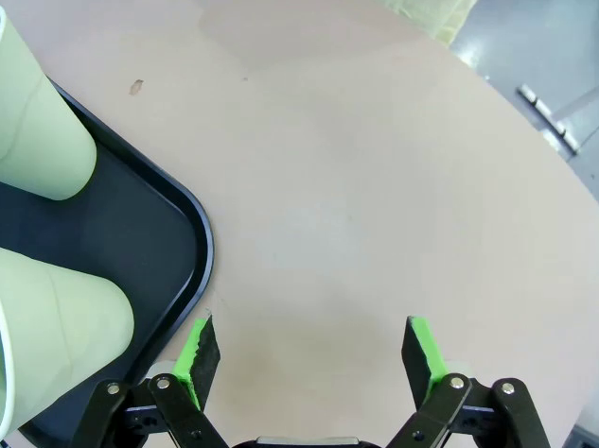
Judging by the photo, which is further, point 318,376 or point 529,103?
point 529,103

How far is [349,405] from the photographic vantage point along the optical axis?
0.783 ft

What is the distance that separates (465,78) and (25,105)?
373 mm

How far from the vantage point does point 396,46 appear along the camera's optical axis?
304mm

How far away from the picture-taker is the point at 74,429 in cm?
20.3

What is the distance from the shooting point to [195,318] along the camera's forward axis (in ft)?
0.780

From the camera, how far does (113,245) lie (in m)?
0.236

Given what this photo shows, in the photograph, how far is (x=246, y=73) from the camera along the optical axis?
27.8 centimetres

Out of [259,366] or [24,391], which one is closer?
[24,391]

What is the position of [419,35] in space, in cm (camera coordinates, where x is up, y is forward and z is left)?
(20.1, 31.2, -12.6)

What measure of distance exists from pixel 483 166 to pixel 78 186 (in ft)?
1.156

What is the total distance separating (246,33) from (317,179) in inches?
6.23

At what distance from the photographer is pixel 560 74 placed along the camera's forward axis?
5.095ft

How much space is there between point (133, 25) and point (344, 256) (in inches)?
11.87

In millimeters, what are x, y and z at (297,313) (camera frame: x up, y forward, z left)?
(-66, 247, 1)

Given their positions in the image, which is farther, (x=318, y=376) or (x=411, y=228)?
(x=411, y=228)

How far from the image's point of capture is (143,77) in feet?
0.875
